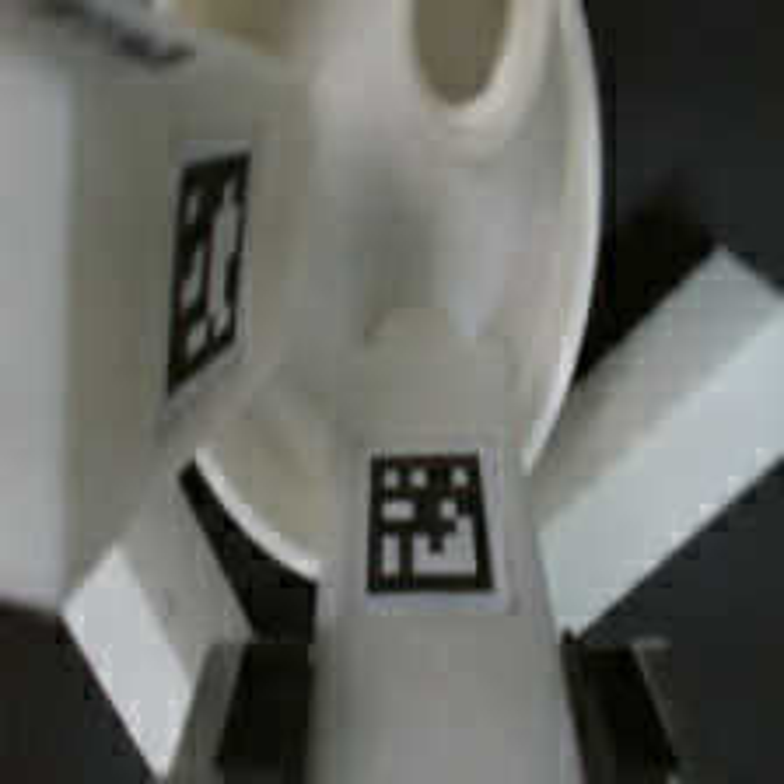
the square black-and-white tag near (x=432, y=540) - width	21 millimetres.
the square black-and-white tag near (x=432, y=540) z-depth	81 millimetres.
